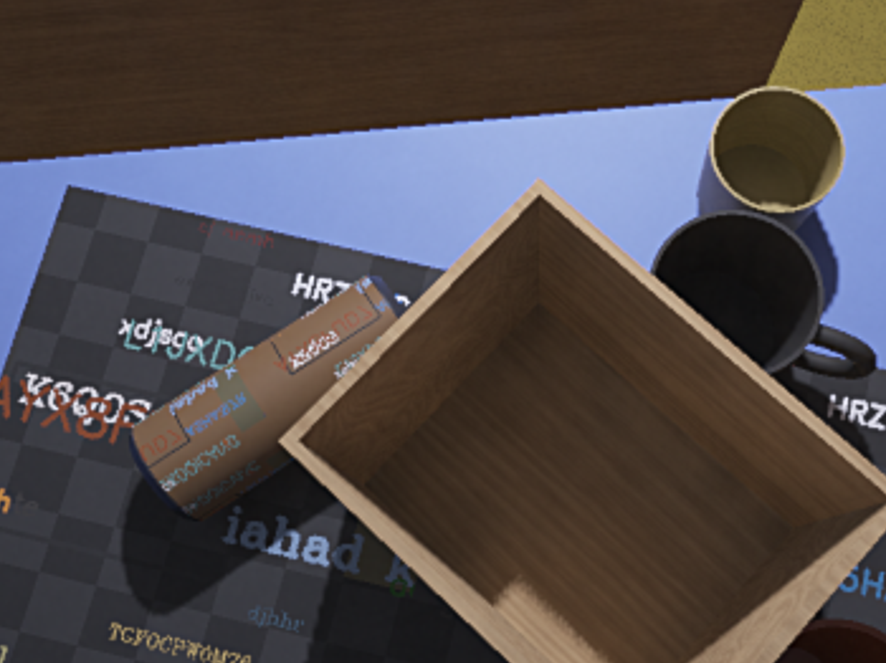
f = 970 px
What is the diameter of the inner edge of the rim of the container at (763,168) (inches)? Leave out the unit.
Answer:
2
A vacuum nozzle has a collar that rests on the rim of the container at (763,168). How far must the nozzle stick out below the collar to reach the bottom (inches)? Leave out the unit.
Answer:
2
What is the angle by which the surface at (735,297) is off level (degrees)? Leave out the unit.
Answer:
1
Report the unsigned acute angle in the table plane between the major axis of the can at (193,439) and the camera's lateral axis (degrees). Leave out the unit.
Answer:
33
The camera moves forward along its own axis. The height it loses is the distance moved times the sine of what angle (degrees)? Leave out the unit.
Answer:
73
